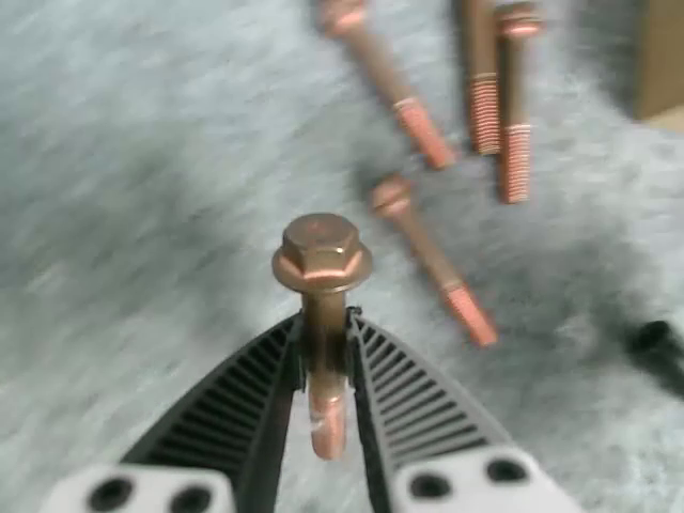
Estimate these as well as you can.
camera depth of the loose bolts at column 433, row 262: 18.4 cm
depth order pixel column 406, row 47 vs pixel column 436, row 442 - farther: Pixel column 406, row 47
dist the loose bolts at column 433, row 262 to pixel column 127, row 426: 12.6 cm
